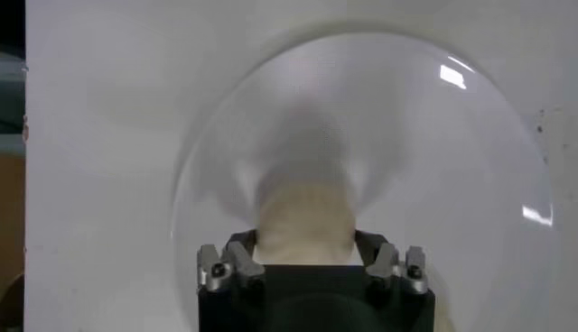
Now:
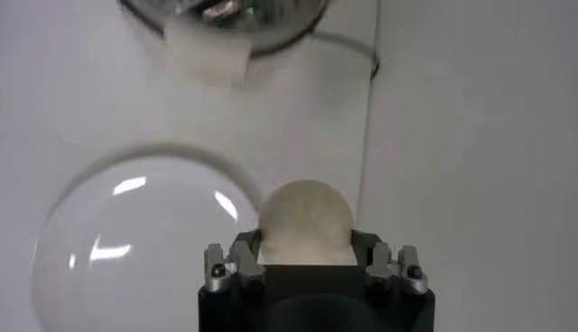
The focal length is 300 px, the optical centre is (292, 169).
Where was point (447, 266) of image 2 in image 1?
out of view
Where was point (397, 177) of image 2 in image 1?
out of view
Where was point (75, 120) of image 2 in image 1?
[197, 14]
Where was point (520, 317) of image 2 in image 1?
out of view
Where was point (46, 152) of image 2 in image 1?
[163, 72]
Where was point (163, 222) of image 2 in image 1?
[357, 172]
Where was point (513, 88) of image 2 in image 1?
out of view
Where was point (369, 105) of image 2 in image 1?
out of view
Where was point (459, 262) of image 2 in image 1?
out of view
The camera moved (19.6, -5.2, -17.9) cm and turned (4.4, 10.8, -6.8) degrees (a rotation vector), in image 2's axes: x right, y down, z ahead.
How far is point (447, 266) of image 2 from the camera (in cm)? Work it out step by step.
Match in image 1: out of view, so can't triangulate
Depth by eye ≈ 59.4 cm
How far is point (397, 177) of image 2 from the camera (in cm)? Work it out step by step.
Match in image 1: out of view, so can't triangulate
Depth by eye ≈ 57.0 cm
